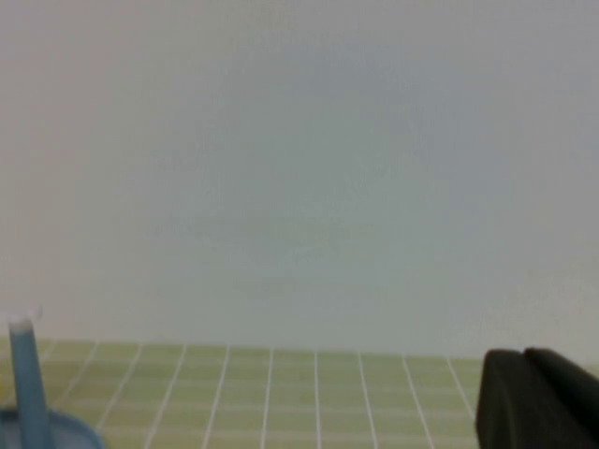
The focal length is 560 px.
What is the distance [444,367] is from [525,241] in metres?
0.152

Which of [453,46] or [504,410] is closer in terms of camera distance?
[504,410]

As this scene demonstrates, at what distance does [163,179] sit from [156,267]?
95 mm

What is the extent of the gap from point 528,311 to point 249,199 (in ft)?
1.033

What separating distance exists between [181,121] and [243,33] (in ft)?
0.323

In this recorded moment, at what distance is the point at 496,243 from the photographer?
1.867ft

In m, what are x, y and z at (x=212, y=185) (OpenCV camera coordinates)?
(-0.077, -0.045, 0.550)

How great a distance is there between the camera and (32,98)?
20.76 inches

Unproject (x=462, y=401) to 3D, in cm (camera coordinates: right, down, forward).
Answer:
(16.1, 16.2, 54.0)

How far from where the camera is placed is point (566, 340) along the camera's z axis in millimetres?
610

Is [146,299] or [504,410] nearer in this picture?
[504,410]

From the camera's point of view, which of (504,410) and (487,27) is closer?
(504,410)

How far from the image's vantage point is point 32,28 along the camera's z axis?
1.658 ft

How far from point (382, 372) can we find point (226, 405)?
0.163 m

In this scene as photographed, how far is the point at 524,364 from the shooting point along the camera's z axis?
10.4cm

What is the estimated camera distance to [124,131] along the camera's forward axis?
1.752 feet

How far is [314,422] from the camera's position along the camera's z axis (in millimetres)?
495

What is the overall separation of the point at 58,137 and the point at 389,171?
0.316m

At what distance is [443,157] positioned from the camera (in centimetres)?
53.7

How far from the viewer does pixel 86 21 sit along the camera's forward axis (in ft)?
1.646

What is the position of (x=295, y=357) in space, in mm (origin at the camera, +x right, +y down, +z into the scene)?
(3, 132, 591)
